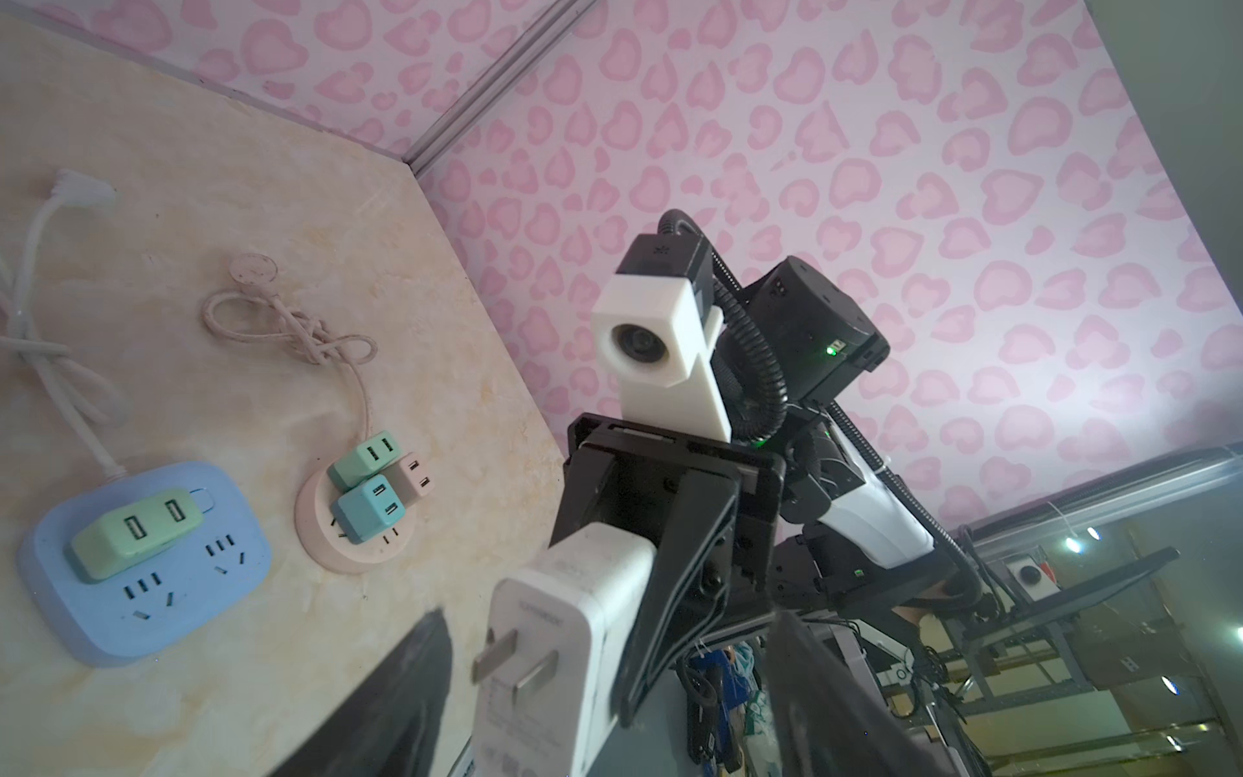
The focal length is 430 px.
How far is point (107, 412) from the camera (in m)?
0.30
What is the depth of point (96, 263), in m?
0.33
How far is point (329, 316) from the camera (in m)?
0.50
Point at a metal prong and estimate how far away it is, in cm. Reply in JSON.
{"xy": [498, 651], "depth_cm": 11.4}
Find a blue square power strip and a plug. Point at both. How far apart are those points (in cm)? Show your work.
Blue square power strip: pixel (118, 619), depth ≈ 24.5 cm
Plug: pixel (136, 529), depth ≈ 23.5 cm
Difference across the image ≈ 5.4 cm
Depth difference = 24.5 − 23.5 = 1.0 cm
Straight-line distance = √(difference across the image² + depth difference²) = √(5.4² + 1.0²) = 5.5 cm
